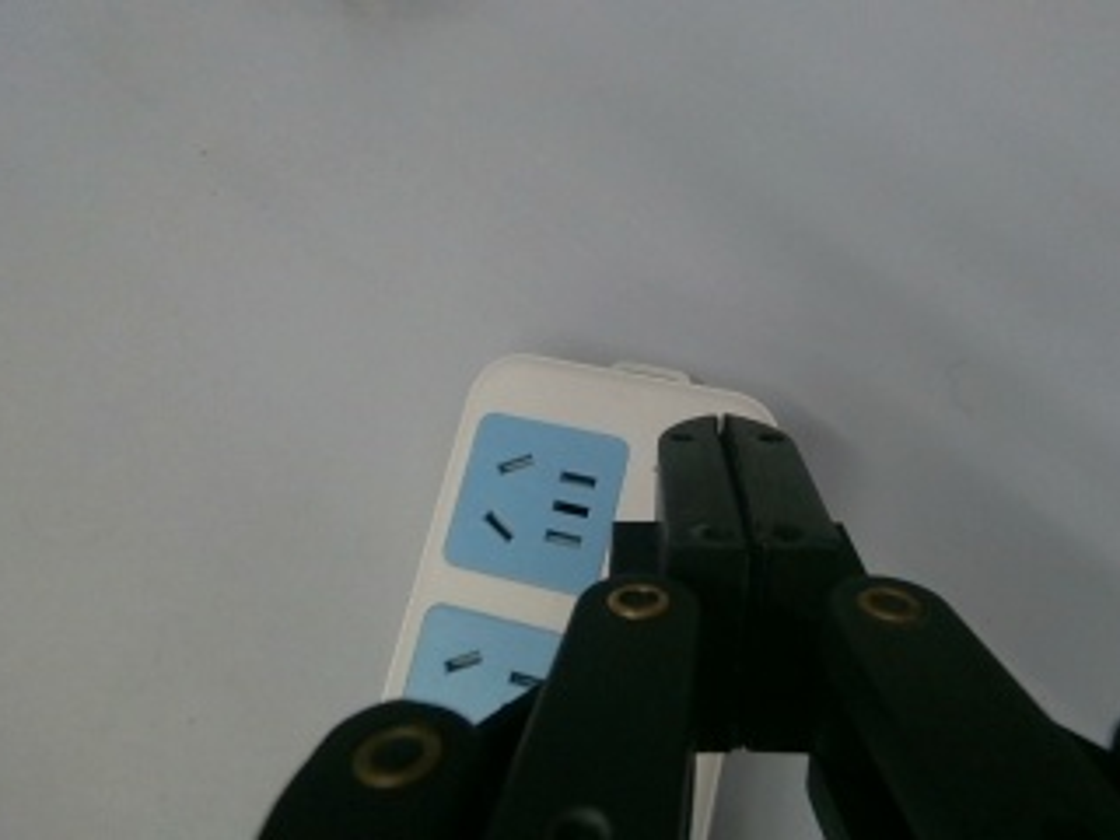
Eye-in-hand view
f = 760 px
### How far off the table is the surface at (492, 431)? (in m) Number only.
0.029

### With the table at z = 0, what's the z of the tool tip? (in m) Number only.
0.073

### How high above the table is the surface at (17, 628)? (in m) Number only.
0.000

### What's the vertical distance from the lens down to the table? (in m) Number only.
0.185

